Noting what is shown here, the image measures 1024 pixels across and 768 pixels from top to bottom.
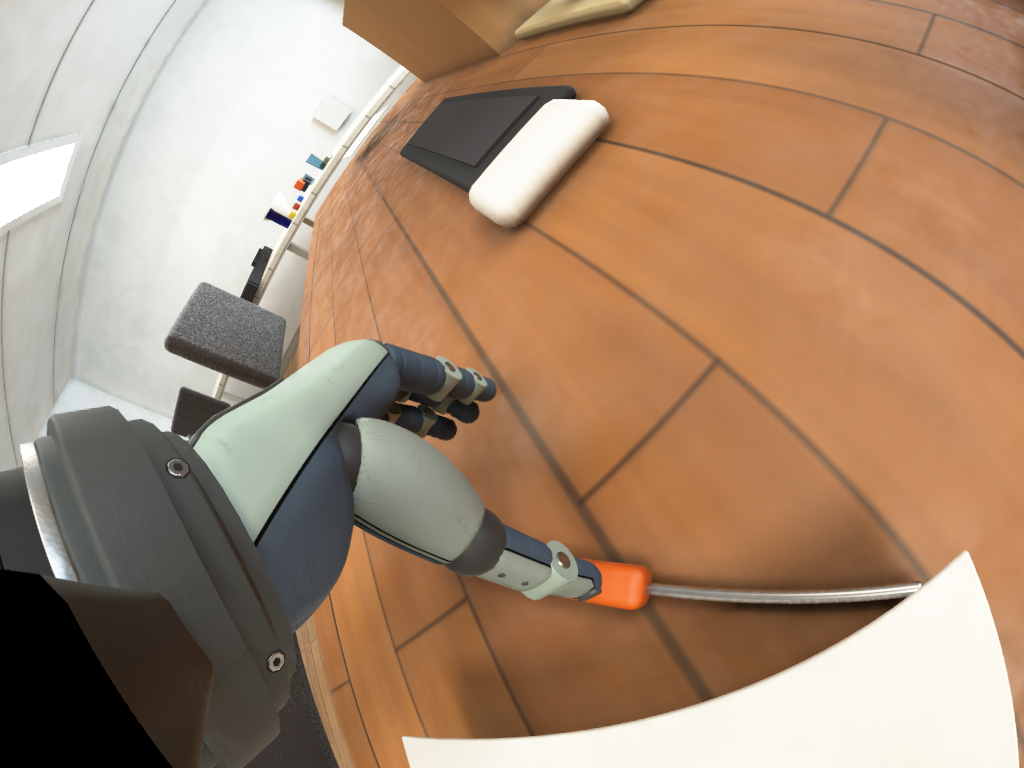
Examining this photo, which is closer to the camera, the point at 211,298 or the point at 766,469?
the point at 766,469

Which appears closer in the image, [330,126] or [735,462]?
[735,462]

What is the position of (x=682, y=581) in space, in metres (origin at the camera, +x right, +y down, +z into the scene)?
(0.066, 0.076, 0.127)

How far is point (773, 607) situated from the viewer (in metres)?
0.099

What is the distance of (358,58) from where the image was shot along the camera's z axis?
2576 millimetres

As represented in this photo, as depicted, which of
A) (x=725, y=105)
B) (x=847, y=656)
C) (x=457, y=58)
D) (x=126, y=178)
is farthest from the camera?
(x=126, y=178)

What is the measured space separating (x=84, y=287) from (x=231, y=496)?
5.423 metres

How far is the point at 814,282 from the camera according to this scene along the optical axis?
12.5 cm

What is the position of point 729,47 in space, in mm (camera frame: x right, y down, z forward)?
(171, -265, 189)

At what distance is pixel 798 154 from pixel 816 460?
157 millimetres

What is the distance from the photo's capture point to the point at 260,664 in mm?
35

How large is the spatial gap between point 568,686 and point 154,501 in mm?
177

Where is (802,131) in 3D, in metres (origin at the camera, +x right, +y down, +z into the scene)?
(0.160, -0.139, 0.139)

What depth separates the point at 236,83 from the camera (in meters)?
2.186

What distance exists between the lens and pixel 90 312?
2.529 meters

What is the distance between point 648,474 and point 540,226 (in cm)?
19.2

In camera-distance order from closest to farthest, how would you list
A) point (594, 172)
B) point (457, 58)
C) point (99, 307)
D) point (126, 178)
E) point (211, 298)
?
1. point (594, 172)
2. point (457, 58)
3. point (211, 298)
4. point (126, 178)
5. point (99, 307)

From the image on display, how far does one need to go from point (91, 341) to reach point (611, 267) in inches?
225.84

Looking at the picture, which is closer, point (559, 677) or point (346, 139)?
point (559, 677)

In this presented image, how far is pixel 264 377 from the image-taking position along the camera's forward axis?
1.054 metres

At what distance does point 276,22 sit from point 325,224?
3351mm

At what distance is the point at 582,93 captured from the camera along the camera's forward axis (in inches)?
11.80

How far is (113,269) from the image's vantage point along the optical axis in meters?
2.492
